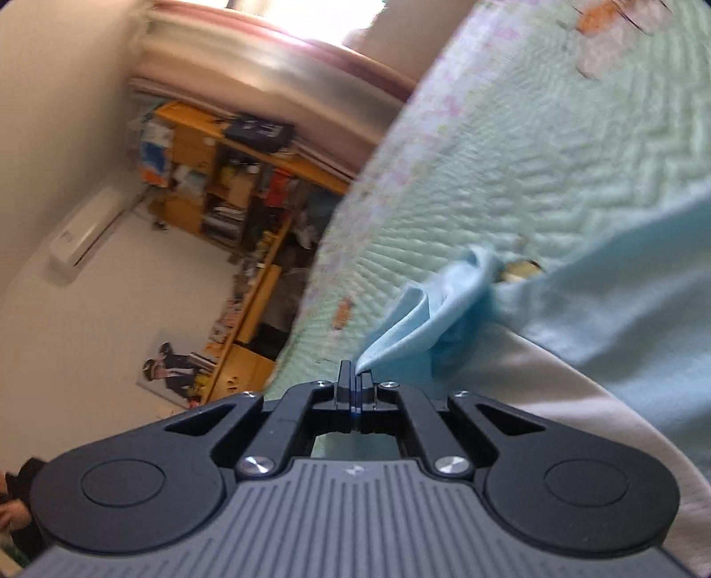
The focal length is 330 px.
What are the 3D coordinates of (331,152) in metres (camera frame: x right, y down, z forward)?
(-0.156, -0.943, 2.118)

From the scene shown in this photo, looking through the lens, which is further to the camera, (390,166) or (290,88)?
(290,88)

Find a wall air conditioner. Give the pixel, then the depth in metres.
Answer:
(85,236), 1.885 metres

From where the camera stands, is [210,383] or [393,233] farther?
[210,383]

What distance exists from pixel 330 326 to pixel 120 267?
2.27 m

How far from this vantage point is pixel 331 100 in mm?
1889

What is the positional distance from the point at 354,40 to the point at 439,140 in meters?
1.79

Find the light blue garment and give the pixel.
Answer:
(418,320)

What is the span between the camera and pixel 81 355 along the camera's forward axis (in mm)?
1597

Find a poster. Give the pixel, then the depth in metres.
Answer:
(173,369), 1.871 metres

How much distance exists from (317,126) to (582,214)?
2.15m

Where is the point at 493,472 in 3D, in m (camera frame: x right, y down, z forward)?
(0.026, 0.034, 0.053)

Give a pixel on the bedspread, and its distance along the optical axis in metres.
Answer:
(489,178), 0.282 metres

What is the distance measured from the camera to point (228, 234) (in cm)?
249.4

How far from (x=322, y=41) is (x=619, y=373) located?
225.4 centimetres

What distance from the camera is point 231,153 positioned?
6.958 ft

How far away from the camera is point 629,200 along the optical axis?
11.8 cm

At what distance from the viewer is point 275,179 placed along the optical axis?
208.7 centimetres

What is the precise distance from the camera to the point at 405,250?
0.42 meters

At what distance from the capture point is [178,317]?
210.7cm
